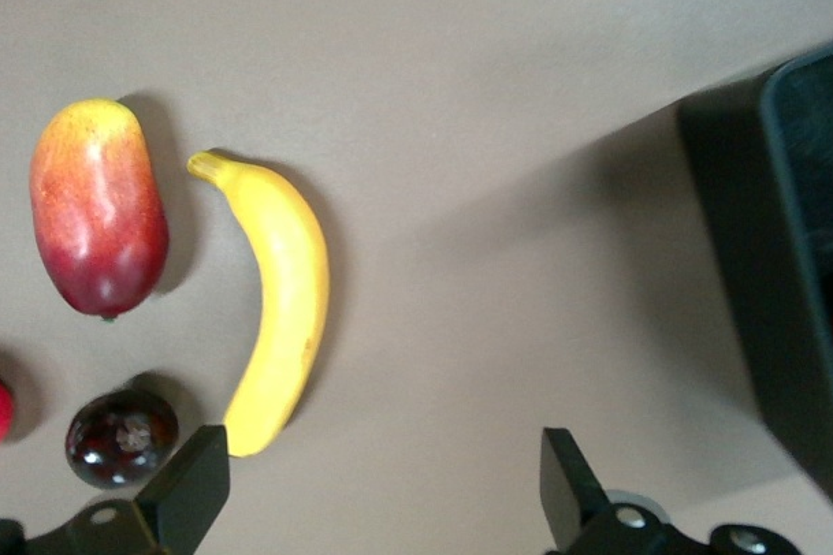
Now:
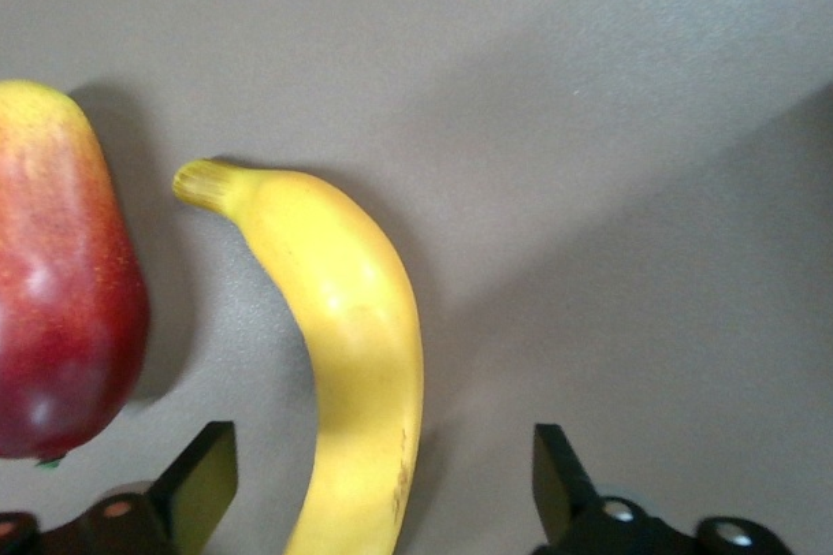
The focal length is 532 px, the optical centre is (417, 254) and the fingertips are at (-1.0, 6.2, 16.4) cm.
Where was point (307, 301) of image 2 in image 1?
[261, 243]
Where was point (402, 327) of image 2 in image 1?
[314, 263]
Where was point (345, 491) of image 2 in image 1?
[275, 349]
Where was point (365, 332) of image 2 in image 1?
[292, 264]
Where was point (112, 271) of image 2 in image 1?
[151, 215]
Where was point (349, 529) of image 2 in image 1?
[276, 371]
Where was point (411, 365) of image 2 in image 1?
[317, 284]
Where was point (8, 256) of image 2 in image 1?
[98, 204]
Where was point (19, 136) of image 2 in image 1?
[104, 136]
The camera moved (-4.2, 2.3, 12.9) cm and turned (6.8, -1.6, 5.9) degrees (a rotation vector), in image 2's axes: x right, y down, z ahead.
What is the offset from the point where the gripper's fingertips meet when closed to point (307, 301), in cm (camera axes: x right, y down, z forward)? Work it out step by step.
Match in image 1: (261, 243)
Lens distortion: small
Without the rotation = (261, 243) rotated by (-6.8, 1.6, -5.9) degrees = (279, 321)
Shift in x = 279 - 307 = -28 px
Pixels from centre = 279 - 417 = -138 px
Depth = (focal length * move right - pixels from centre * move ahead) / shift = (532 * (-4.2) - (-138) * 12.9) / (-28) = (-2234.4 - (-1780.2)) / (-28) = -454.2 / (-28) = 16.2 cm
Right of the camera = (x - centre x) * depth / focal length = (307 - 417) * 16.2 / 532 = -3.3 cm
Down from the camera = (y - centre y) * depth / focal length = (301 - 254) * 16.2 / 532 = 1.4 cm
From the fingertips = (right, down, depth) - fingertips = (-3.3, 1.4, 16.2) - (-1.0, 6.2, 16.4) = (-2.3, -4.8, -0.2) cm
Between the fingers? no
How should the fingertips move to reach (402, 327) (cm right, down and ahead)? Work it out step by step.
Match in image 1: (314, 263)
Lens distortion: small
Without the rotation = (314, 263) rotated by (-6.8, 1.6, -5.9) degrees = (333, 336)
Shift in x = 333 - 402 = -69 px
Pixels from centre = 333 - 417 = -84 px
Depth = (focal length * move right - pixels from centre * move ahead) / shift = (532 * (-4.2) - (-84) * 12.9) / (-69) = (-2234.4 - (-1083.6)) / (-69) = -1150.8 / (-69) = 16.7 cm
Right of the camera = (x - centre x) * depth / focal length = (402 - 417) * 16.7 / 532 = -0.5 cm
Down from the camera = (y - centre y) * depth / focal length = (327 - 254) * 16.7 / 532 = 2.3 cm
From the fingertips = (right, down, depth) - fingertips = (-0.5, 2.3, 16.7) - (-1.0, 6.2, 16.4) = (0.5, -3.9, 0.3) cm
Between the fingers? no
